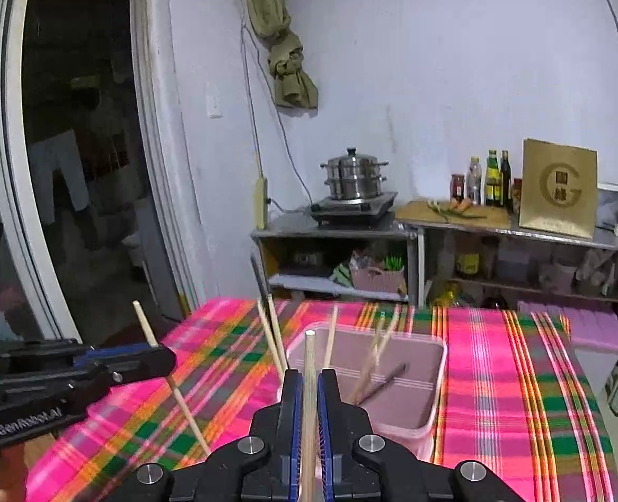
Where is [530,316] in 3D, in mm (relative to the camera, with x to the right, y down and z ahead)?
(430, 111, 517)

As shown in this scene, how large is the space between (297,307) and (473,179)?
1128mm

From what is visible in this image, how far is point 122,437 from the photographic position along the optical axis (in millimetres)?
362

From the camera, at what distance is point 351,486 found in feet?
0.199

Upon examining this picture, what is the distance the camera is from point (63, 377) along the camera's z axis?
10.9cm

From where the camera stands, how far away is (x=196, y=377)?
0.490 metres

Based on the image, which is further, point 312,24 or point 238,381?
point 312,24

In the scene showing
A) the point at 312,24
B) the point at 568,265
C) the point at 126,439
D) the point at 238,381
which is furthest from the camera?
the point at 312,24

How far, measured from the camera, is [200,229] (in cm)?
125.6

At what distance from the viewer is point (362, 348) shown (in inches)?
12.81

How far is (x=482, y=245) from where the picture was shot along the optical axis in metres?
1.337

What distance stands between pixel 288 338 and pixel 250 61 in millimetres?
1386

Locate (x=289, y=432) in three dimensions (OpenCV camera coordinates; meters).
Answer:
(-0.005, 0.048, 0.077)

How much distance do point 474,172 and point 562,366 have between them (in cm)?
117.5

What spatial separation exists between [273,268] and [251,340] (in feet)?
3.317

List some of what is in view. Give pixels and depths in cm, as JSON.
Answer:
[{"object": "counter", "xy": [565, 241], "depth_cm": 85.5}, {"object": "dark utensil", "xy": [383, 380], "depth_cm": 27.5}]

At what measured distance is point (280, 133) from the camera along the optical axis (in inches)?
63.05

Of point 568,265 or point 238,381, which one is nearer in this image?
point 238,381
